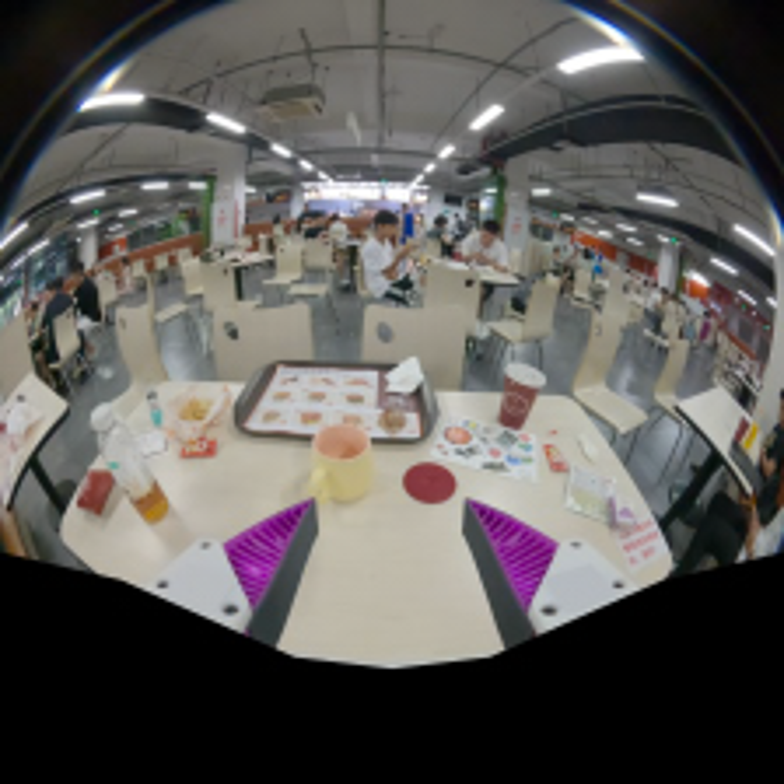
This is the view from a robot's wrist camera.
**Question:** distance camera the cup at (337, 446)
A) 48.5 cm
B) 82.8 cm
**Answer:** A) 48.5 cm

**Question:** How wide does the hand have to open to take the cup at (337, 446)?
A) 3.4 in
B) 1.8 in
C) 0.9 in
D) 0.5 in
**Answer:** A) 3.4 in

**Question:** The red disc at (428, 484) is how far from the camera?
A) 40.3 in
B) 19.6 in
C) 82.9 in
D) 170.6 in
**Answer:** B) 19.6 in

